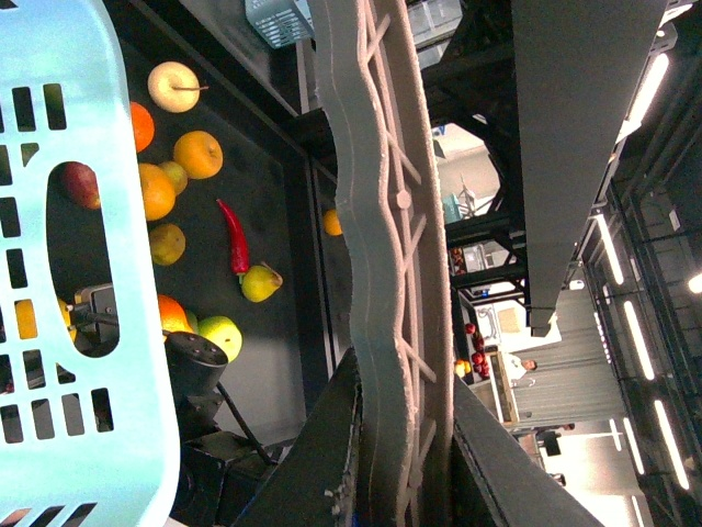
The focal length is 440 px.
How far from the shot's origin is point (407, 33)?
0.245 feet

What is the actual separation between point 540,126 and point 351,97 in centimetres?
42.5

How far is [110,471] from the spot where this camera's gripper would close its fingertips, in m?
0.216

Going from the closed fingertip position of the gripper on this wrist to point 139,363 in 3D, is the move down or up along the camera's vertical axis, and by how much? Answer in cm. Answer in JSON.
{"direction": "down", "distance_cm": 3.1}

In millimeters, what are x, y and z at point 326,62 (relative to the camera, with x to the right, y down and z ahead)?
(-4, -35, 73)

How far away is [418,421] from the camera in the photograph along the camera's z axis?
70mm

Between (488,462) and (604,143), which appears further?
(604,143)

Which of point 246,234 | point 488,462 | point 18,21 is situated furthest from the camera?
point 246,234

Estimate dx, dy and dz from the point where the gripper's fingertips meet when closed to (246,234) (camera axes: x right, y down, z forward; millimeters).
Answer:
(-225, -92, 805)

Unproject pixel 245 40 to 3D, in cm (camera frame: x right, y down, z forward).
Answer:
(-27.6, -59.6, 113.5)

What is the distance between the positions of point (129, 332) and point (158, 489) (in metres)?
0.085

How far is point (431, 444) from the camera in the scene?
0.074 meters

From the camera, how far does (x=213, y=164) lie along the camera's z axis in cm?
75.8

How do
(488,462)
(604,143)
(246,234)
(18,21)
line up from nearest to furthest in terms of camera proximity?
(488,462), (18,21), (604,143), (246,234)

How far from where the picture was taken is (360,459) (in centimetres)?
7.1

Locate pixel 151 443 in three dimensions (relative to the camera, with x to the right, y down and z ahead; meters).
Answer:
(-0.109, 0.096, 0.238)

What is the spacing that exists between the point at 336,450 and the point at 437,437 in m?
0.019

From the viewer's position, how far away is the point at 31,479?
0.245m

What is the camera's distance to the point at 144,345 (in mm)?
237

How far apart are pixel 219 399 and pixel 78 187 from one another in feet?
1.074

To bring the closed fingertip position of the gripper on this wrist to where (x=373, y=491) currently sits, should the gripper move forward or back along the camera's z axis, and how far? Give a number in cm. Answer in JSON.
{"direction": "back", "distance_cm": 3.3}

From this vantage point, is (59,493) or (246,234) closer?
(59,493)

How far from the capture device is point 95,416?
0.807 feet

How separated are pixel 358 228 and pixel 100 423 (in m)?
0.244

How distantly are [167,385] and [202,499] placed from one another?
0.408 feet

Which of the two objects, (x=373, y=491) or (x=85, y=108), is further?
(x=85, y=108)

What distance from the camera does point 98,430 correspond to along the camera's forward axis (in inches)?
9.59
